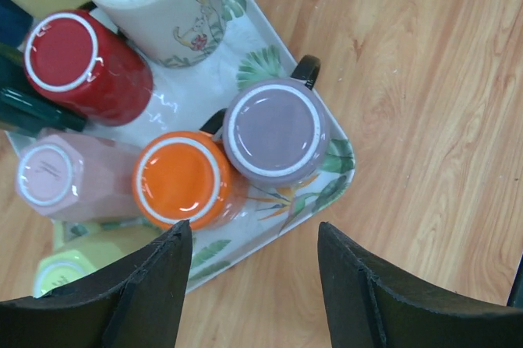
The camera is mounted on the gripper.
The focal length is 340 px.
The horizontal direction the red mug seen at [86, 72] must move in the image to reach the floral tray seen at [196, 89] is right.
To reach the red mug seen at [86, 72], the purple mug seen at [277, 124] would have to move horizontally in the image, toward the left.
